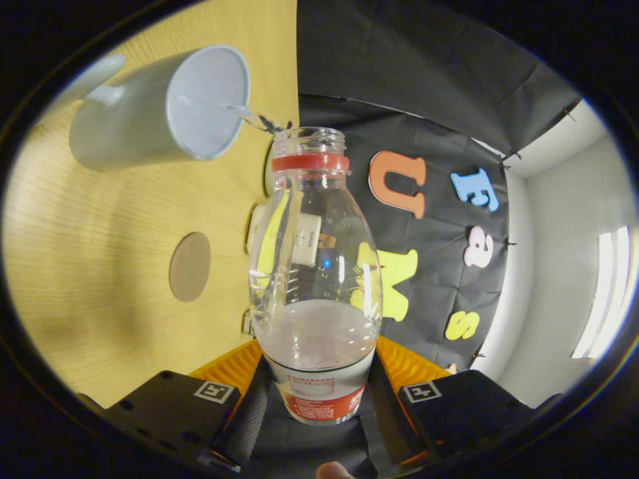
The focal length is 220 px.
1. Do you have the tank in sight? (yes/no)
No
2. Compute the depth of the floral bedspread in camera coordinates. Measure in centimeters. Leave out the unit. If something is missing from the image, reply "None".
None
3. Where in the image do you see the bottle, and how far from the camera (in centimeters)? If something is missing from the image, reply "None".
(315,279), 8.3 centimetres
